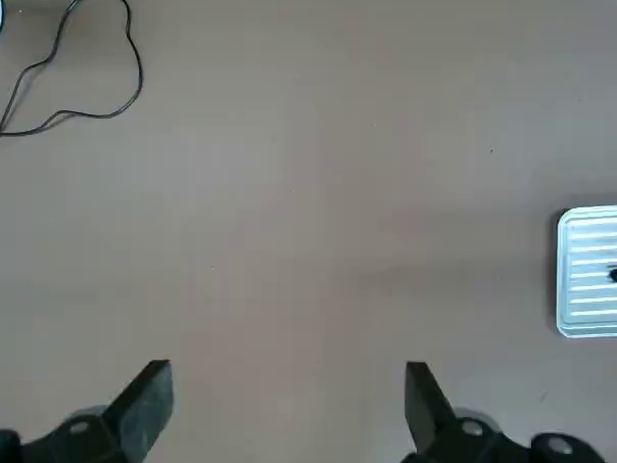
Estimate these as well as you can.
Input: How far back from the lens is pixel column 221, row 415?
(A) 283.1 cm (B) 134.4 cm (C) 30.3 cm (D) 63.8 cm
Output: (D) 63.8 cm
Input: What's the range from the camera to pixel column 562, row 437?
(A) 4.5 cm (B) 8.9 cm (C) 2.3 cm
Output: (B) 8.9 cm
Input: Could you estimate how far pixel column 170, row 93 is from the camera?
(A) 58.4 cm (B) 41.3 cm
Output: (A) 58.4 cm
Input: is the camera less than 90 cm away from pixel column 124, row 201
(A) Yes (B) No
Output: (A) Yes
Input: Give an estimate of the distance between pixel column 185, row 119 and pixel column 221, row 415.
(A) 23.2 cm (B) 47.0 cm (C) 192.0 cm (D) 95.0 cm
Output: (B) 47.0 cm
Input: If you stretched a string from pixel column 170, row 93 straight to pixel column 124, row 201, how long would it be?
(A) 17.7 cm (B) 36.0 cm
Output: (A) 17.7 cm
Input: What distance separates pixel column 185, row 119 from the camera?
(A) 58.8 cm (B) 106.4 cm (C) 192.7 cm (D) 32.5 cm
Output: (A) 58.8 cm
